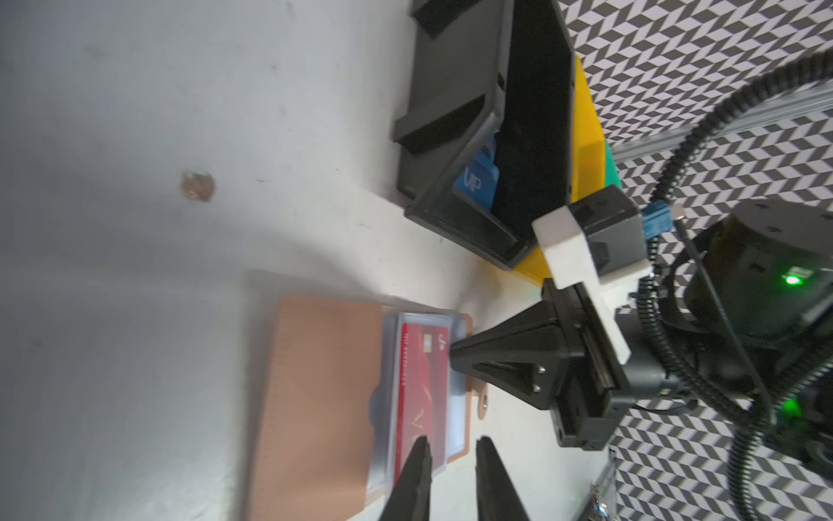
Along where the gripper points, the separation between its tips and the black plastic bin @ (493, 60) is 11.4 cm.
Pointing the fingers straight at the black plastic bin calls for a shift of 2.8 cm right and 11.3 cm up.
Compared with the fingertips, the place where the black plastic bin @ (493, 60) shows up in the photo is higher.
